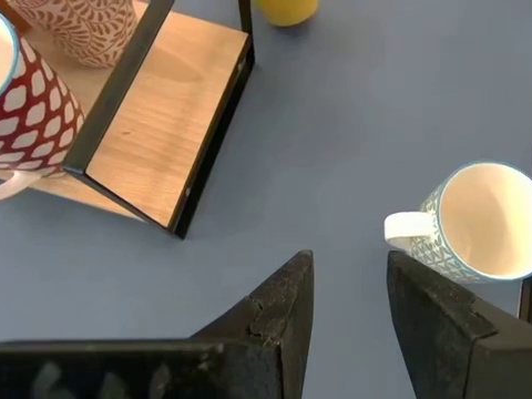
[request] which way do i move the gripper sideways to get away from the red-and-white patterned mug at [21, 111]?
[reply] Right.
[request] Robot gripper question: is the white blue-rimmed mug at [479, 233] within 10 cm of the fingertips in a straight line?
[reply] No.
[request] quick one: in the image, would the white blue-rimmed mug at [479, 233] go down or up to get to the red-and-white patterned mug at [21, 111]?
[reply] Up.
